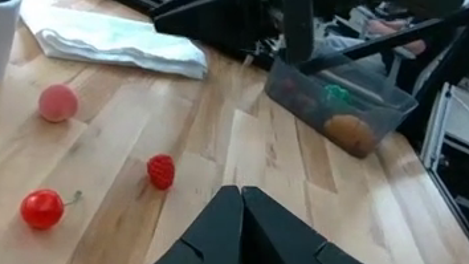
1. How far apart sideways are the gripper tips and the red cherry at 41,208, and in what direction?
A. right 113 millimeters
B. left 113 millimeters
B.
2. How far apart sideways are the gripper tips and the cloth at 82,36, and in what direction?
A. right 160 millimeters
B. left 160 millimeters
B.
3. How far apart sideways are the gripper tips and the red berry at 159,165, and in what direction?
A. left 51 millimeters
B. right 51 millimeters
A.
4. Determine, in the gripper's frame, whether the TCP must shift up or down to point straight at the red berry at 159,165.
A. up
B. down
B.
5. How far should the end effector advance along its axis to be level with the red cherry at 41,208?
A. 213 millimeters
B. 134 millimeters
B.
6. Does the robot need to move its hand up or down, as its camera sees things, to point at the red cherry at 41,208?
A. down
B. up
A.
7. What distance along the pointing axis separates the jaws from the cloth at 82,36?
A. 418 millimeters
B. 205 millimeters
A.
